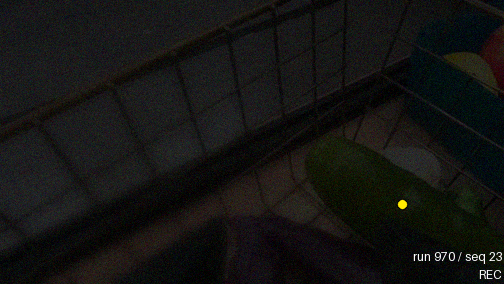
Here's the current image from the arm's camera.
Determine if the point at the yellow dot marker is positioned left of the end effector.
No.
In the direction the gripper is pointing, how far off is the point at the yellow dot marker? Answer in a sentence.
I'd say 64 mm.
